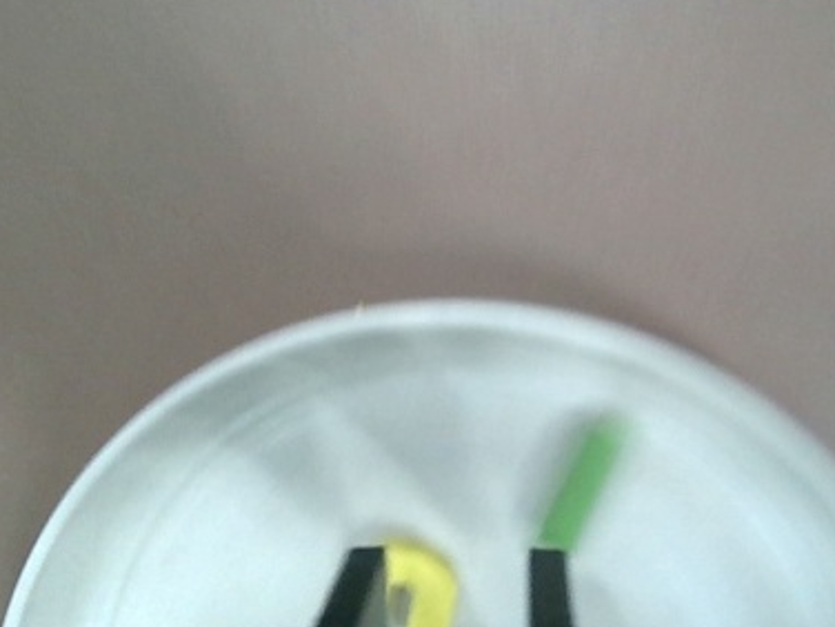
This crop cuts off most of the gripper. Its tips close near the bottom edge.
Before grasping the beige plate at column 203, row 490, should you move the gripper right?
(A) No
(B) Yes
(A) No
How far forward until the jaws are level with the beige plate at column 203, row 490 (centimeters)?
2.4 centimeters
